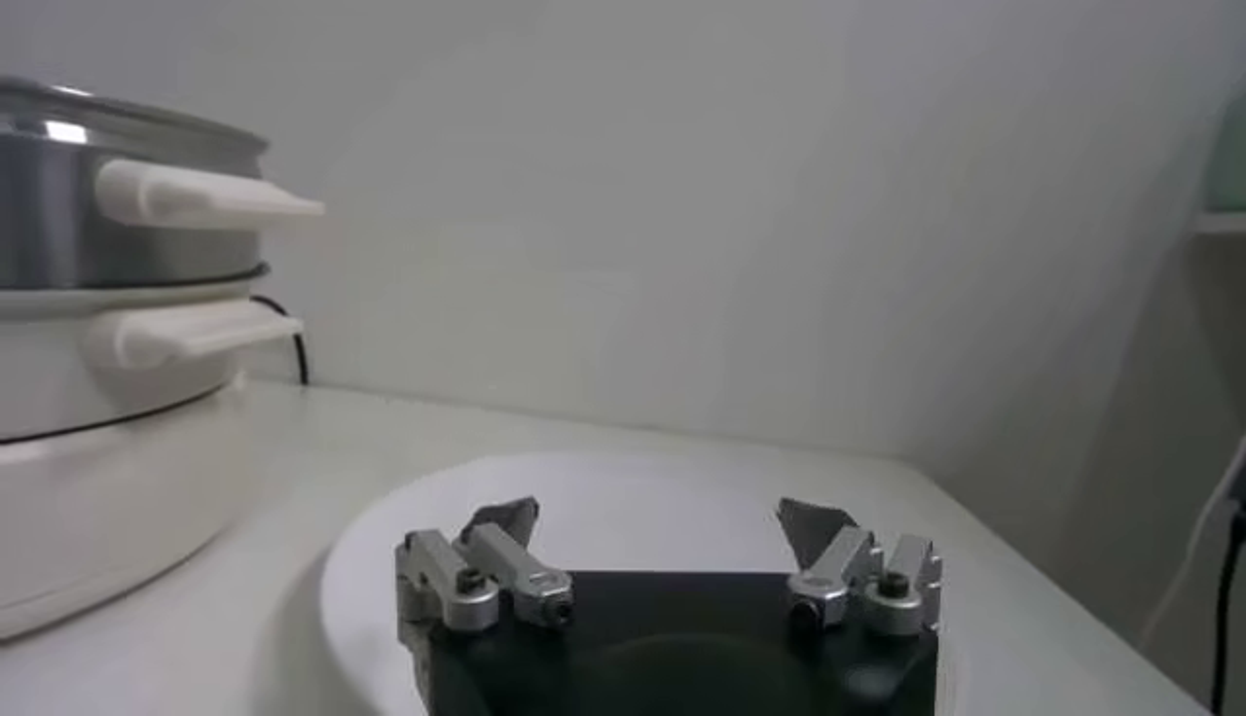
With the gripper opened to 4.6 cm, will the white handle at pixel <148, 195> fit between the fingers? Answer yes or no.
yes
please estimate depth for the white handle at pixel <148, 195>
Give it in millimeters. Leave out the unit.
245
